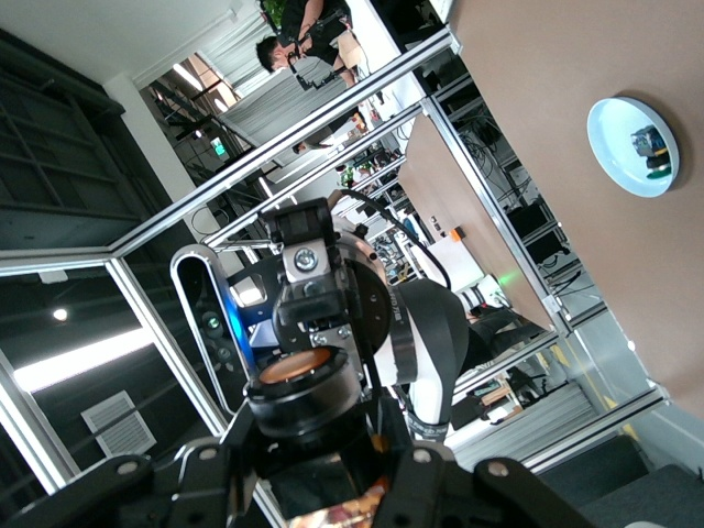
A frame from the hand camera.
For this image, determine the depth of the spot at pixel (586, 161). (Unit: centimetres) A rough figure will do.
88 cm.
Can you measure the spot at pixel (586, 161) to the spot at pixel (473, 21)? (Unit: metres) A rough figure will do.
0.42 m.
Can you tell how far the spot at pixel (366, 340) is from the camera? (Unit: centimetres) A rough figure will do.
24 cm.
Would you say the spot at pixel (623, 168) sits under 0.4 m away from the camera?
No.
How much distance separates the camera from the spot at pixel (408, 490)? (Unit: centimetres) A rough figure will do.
10 cm.
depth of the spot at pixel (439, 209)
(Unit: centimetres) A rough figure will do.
290 cm.
